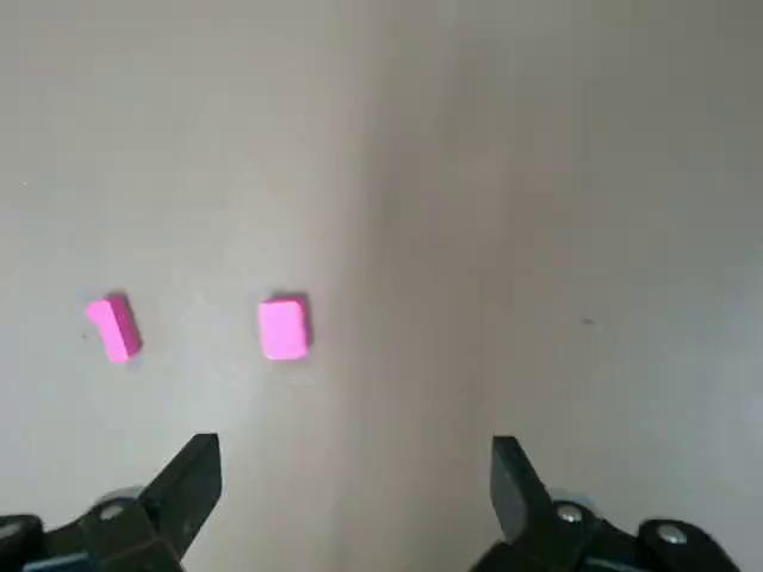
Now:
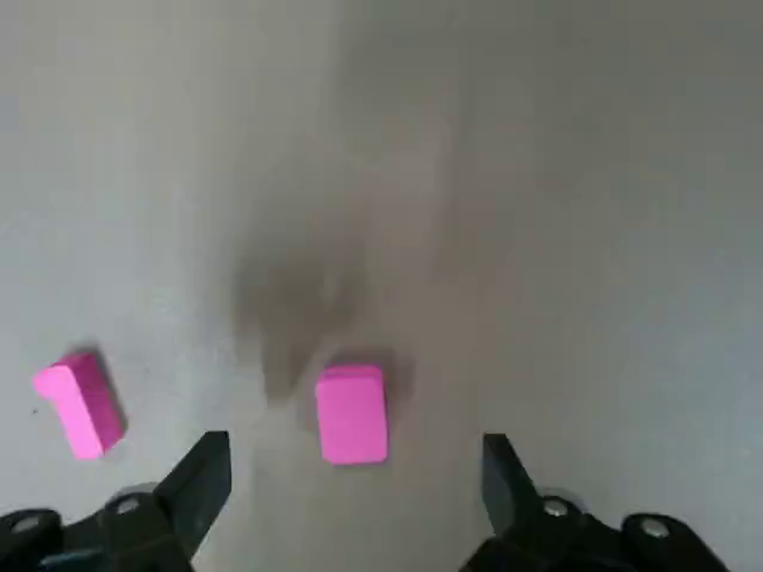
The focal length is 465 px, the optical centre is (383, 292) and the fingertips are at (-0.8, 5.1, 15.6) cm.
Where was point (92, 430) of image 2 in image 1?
[122, 344]
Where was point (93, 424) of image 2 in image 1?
[123, 340]
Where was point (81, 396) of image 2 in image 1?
[116, 322]
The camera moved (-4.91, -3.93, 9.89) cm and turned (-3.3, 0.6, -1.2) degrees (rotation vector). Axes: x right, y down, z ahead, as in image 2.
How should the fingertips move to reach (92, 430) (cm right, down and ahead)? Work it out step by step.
In image 1: (122, 344)
Lens distortion: small
With the camera's turn undone = (122, 344) rotated by (3.3, -0.6, 1.2) degrees = (116, 312)
Disparity in y = 312 - 430 = -118 px
Pixels from centre = 312 - 292 = 20 px
Depth = (focal length · move down - pixels from centre · move ahead) / disparity = (465 · (-3.93) - 20 · 9.89) / (-118) = (-1827.45 - 197.8) / (-118) = -2025.25 / (-118) = 17.2 cm
Right of the camera ≈ -10.9 cm
Down from the camera ≈ 5.2 cm
From the fingertips = (right, down, depth) - fingertips = (-10.9, 5.2, 17.2) - (-0.8, 5.1, 15.6) = (-10.1, 0.1, 1.6) cm
Between the fingers? no
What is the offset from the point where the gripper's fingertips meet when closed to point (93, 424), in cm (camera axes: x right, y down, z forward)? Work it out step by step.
In image 1: (123, 340)
Lens distortion: small
With the camera's turn undone = (123, 340) rotated by (3.3, -0.6, 1.2) degrees = (117, 308)
Disparity in y = 308 - 424 = -116 px
Pixels from centre = 308 - 292 = 16 px
Depth = (focal length · move down - pixels from centre · move ahead) / disparity = (465 · (-3.93) - 16 · 9.89) / (-116) = (-1827.45 - 158.24) / (-116) = -1985.69 / (-116) = 17.1 cm
Right of the camera ≈ -10.8 cm
Down from the camera ≈ 5.0 cm
From the fingertips = (right, down, depth) - fingertips = (-10.8, 5.0, 17.1) - (-0.8, 5.1, 15.6) = (-10.0, -0.1, 1.5) cm
Between the fingers? no
